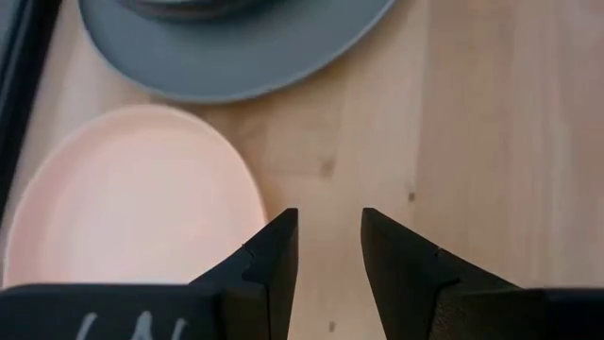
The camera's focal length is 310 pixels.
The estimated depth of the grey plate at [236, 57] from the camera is 0.204 meters.
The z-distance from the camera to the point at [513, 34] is 0.175 meters.
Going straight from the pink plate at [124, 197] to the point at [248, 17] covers 0.151 meters.
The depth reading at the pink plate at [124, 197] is 0.215 meters.
